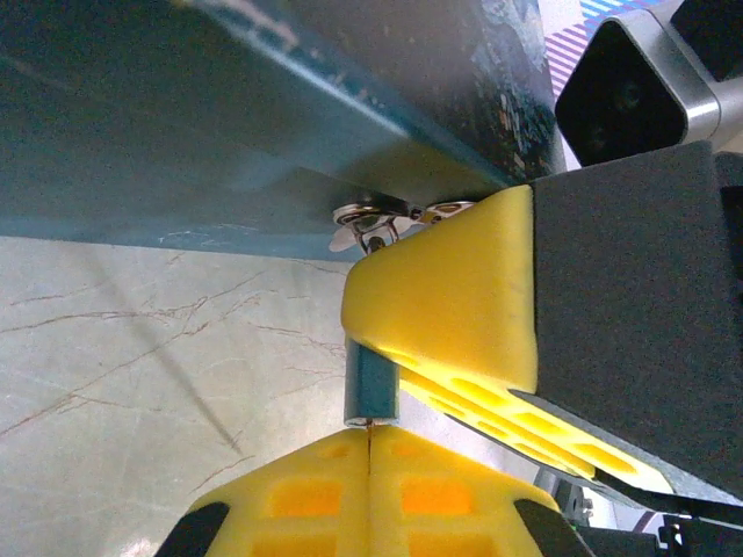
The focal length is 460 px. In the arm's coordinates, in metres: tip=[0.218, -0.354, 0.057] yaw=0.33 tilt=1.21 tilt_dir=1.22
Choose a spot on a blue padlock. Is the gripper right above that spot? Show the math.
Blue padlock: pixel (372, 392)
Going straight down, the gripper lands at: (368, 452)
Error right in the image ~ -0.005 m
Error up in the image ~ 0.011 m
Image right, in the arm's axes = (cos(yaw), sin(yaw)) = (cos(0.33), sin(0.33)) = (0.946, 0.324)
Image up, in the arm's axes = (-sin(yaw), cos(yaw)) = (-0.324, 0.946)
Move = error right * image right + error up * image up = -0.005 * (0.946, 0.324) + 0.011 * (-0.324, 0.946) = (-0.008, 0.009) m
New position = tip + move = (0.218, -0.354) + (-0.008, 0.009) = (0.210, -0.345) m
Length of the move = sqrt((-0.008)**2 + 0.009**2) = 0.012 m
Lined up (within 0.02 m)? 0.012 < 0.02, so yes
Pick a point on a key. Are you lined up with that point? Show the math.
Key: pixel (373, 221)
Going straight down, the gripper lands at: (368, 452)
Error right in the image ~ -0.004 m
Error up in the image ~ 0.049 m
Image right, in the arm's axes = (cos(yaw), sin(yaw)) = (cos(0.33), sin(0.33)) = (0.946, 0.324)
Image up, in the arm's axes = (-sin(yaw), cos(yaw)) = (-0.324, 0.946)
Move = error right * image right + error up * image up = -0.004 * (0.946, 0.324) + 0.049 * (-0.324, 0.946) = (-0.020, 0.045) m
New position = tip + move = (0.218, -0.354) + (-0.020, 0.045) = (0.198, -0.309) m
Length of the move = sqrt((-0.020)**2 + 0.045**2) = 0.049 m
Lined up (within 0.02 m)? 0.049 >= 0.02, so no
